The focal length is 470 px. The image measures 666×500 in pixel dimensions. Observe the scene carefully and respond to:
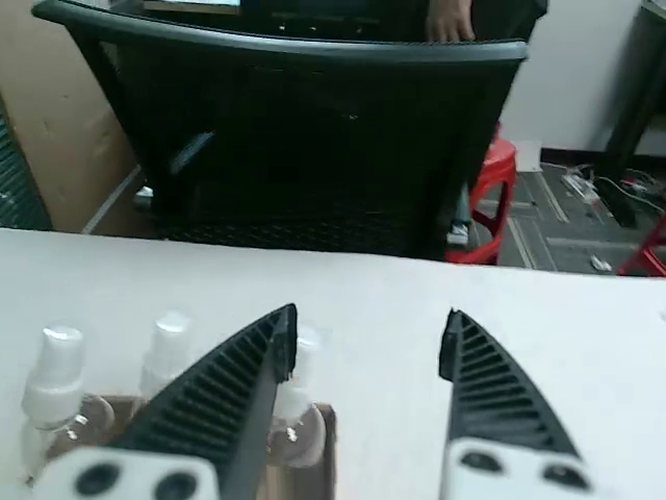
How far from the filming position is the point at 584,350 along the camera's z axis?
1.318 ft

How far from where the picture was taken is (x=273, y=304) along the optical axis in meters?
0.435

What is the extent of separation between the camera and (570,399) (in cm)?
36.4

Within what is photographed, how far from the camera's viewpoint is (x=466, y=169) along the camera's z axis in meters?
0.579

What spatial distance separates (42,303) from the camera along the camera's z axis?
1.410ft

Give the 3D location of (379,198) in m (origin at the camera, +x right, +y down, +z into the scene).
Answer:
(0.048, -0.072, 0.642)

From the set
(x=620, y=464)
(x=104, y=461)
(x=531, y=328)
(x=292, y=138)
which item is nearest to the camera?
(x=104, y=461)

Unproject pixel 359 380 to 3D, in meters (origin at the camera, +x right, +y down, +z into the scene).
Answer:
(0.012, 0.103, 0.373)

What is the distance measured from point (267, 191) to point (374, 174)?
0.499 feet

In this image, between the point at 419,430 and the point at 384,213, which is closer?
the point at 419,430

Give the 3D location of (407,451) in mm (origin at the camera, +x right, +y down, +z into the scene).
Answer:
(44, 139, 327)

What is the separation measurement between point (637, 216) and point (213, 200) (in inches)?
70.87

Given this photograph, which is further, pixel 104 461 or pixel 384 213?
pixel 384 213

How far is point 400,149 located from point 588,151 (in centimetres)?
184.8

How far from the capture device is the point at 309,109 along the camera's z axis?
0.509m

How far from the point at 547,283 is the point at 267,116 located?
346mm

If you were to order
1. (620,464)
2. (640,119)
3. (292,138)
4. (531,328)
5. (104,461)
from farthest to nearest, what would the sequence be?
1. (640,119)
2. (292,138)
3. (531,328)
4. (620,464)
5. (104,461)

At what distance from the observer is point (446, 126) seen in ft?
1.708

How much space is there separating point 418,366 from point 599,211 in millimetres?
1825

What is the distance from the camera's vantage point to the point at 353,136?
0.544 meters

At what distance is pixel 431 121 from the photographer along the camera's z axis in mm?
513

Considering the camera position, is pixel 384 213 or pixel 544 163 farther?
pixel 544 163

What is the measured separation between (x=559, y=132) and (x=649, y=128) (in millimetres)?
337
